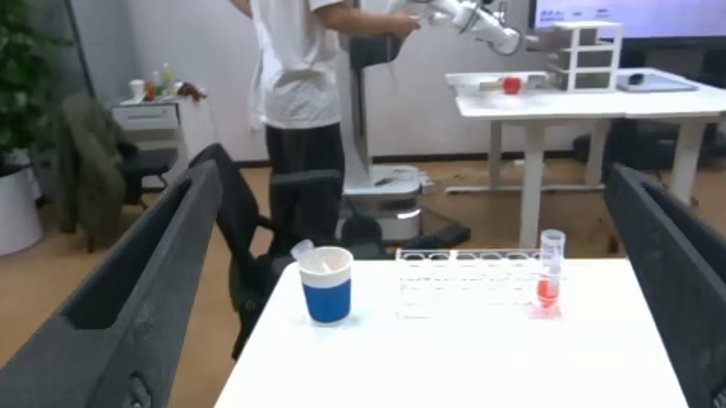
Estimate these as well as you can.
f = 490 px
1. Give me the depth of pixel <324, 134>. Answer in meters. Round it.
I'd estimate 1.77m.
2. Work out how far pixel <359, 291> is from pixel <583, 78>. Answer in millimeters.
The distance is about 1800mm.
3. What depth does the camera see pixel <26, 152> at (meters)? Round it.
Looks like 2.93m.
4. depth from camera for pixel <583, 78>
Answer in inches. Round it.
Close to 83in.
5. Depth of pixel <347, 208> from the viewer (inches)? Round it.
I'd say 94in.
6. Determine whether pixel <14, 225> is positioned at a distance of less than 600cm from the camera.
Yes.
